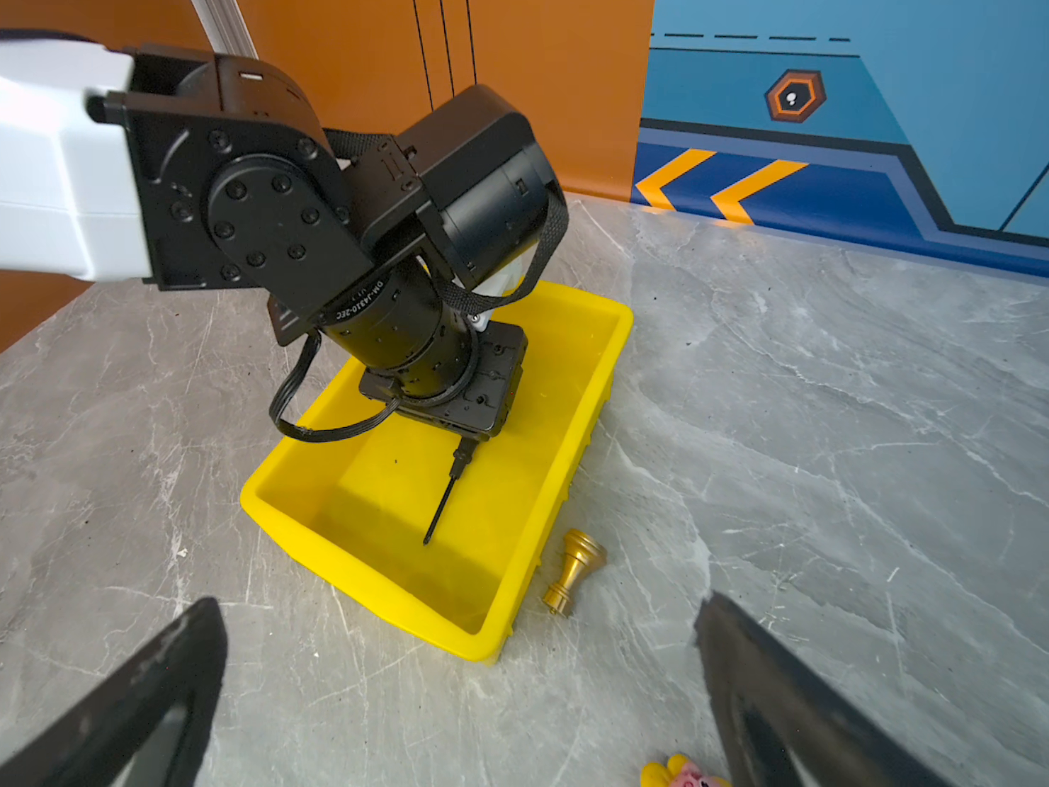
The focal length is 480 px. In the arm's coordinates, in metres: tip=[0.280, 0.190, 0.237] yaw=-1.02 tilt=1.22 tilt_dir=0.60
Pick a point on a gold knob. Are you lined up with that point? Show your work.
Gold knob: pixel (587, 558)
Spot straight below the gripper: (521, 748)
Offset right in the picture ~ 0.050 m
Offset up in the picture ~ 0.083 m
Picture right, in the arm's axes = (cos(yaw), sin(yaw)) = (cos(-1.02), sin(-1.02)) = (0.523, -0.852)
Picture up, in the arm's axes = (-sin(yaw), cos(yaw)) = (0.852, 0.523)
Move = offset right * picture right + offset up * picture up = 0.050 * (0.523, -0.852) + 0.083 * (0.852, 0.523) = (0.097, 0.001) m
Target = tip + move = (0.280, 0.190) + (0.097, 0.001) = (0.377, 0.191) m
Length of the move = sqrt(0.097**2 + 0.001**2) = 0.097 m
Lined up (within 0.02 m)? 0.097 >= 0.02, so no
